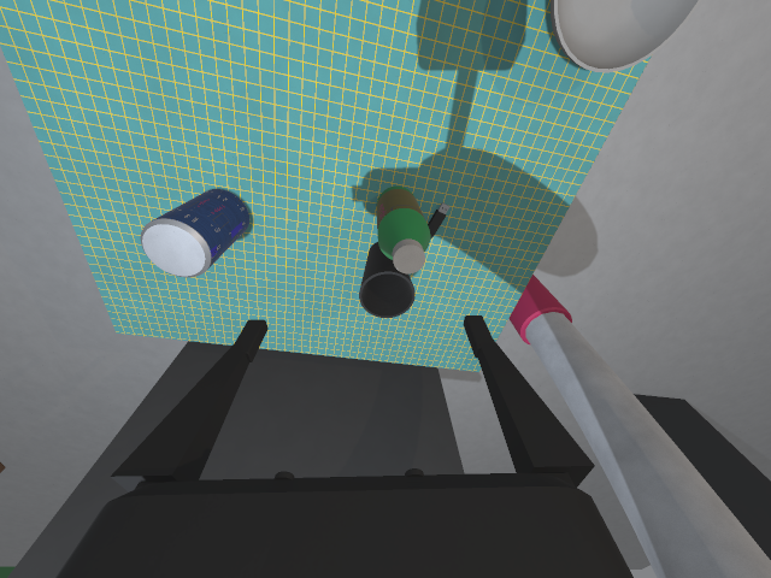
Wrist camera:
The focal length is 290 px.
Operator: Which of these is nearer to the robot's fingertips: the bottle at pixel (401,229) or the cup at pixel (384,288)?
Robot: the bottle
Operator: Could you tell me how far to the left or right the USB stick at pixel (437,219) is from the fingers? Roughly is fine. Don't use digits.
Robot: nine centimetres right
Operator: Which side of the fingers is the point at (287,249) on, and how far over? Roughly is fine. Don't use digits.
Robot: thirteen centimetres left
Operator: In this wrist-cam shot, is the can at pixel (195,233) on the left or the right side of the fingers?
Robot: left
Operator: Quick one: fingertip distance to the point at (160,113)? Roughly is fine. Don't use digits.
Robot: thirty-seven centimetres
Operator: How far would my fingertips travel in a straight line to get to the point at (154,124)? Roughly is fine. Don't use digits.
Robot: thirty-eight centimetres
